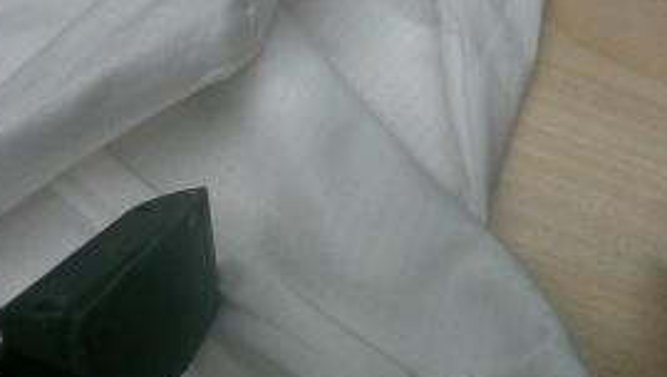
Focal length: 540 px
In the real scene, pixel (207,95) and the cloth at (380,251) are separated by 2 inches, point to point.
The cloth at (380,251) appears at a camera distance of 4 inches.
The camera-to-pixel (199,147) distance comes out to 4 inches.
